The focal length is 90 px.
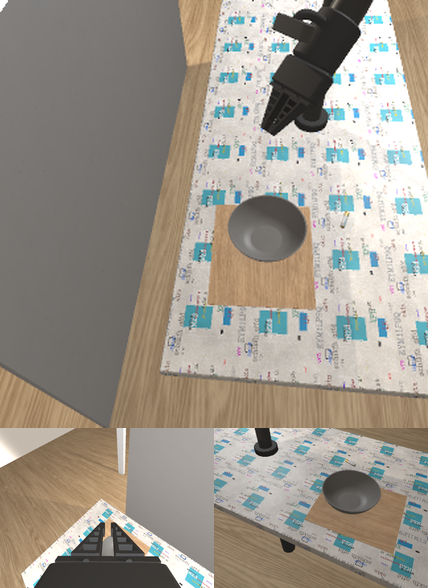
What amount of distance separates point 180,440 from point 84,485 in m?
1.713

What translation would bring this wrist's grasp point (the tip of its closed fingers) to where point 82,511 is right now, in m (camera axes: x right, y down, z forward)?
(-0.419, 0.038, 1.416)

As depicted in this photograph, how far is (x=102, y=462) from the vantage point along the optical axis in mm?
2251

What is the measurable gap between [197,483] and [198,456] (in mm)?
135

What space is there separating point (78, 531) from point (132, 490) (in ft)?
1.948

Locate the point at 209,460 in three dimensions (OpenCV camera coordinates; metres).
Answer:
(0.417, -0.196, 0.369)

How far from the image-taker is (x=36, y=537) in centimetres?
142.6

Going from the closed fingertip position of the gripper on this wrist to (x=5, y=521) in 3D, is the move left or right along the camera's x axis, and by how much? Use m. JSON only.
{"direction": "left", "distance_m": 1.913}

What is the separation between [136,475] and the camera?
26.76 inches

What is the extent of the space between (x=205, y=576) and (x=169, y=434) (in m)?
0.594

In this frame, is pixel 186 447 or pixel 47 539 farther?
pixel 47 539

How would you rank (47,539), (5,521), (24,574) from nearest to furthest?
(24,574)
(47,539)
(5,521)

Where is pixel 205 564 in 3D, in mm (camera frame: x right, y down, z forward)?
(942, 542, 859)

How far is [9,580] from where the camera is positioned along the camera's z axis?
116.1 centimetres

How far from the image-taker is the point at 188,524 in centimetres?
67.0

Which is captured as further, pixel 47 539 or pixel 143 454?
pixel 47 539

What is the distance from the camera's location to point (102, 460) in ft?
7.540

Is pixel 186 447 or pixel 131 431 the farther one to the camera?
pixel 131 431

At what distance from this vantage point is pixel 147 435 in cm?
45.6

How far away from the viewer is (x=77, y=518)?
149.8 centimetres

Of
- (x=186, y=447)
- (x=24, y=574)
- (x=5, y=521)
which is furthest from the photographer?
(x=5, y=521)

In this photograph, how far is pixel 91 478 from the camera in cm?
198.2

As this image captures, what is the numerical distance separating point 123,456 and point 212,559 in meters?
1.668

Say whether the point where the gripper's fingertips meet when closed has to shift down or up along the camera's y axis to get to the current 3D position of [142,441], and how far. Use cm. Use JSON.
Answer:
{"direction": "up", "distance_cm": 38.9}

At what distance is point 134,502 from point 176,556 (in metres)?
0.616

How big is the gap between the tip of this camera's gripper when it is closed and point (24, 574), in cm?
58.1

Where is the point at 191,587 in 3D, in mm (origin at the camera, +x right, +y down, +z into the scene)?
(311, 296, 334)
